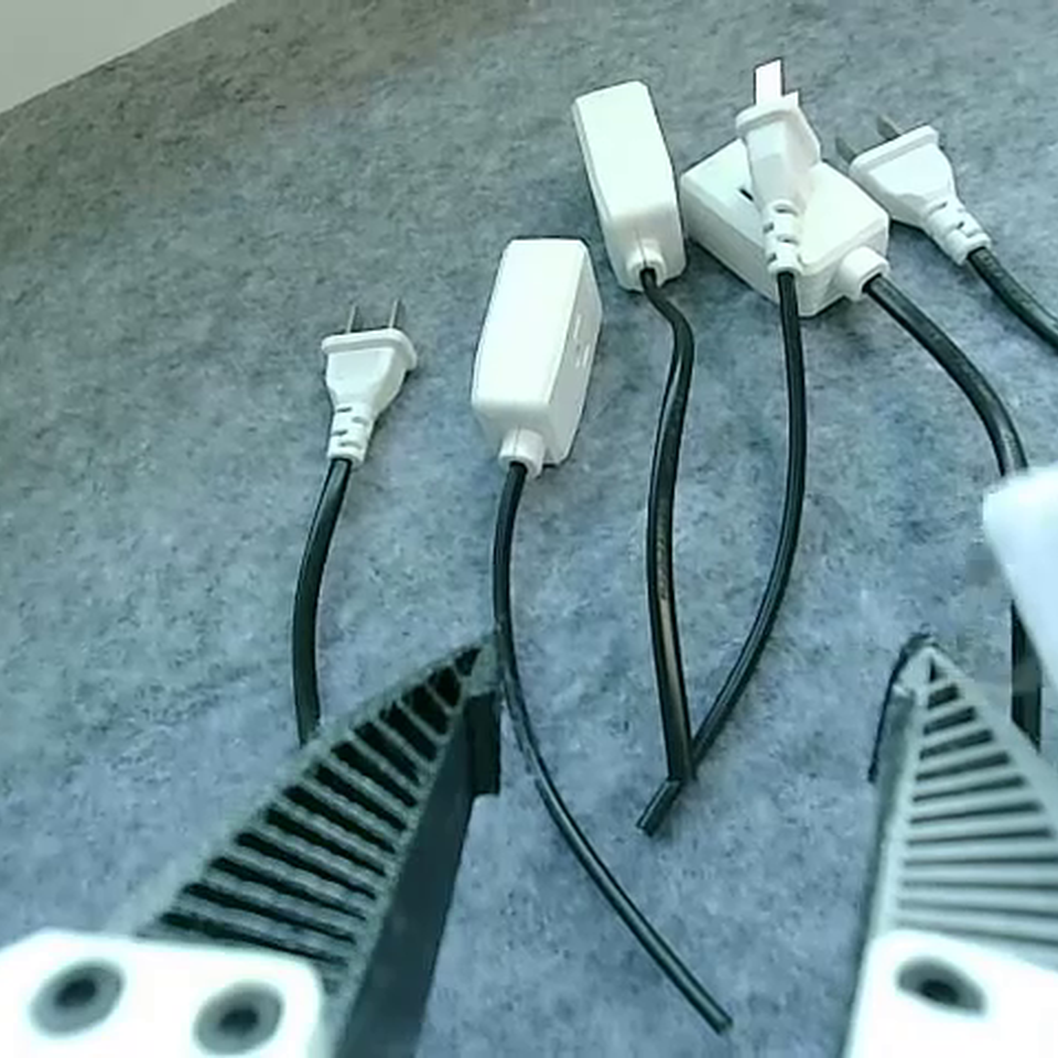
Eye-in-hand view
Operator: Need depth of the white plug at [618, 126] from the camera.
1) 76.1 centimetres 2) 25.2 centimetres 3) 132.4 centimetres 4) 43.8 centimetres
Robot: 2)
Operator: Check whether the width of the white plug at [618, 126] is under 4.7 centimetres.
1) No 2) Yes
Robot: 2)
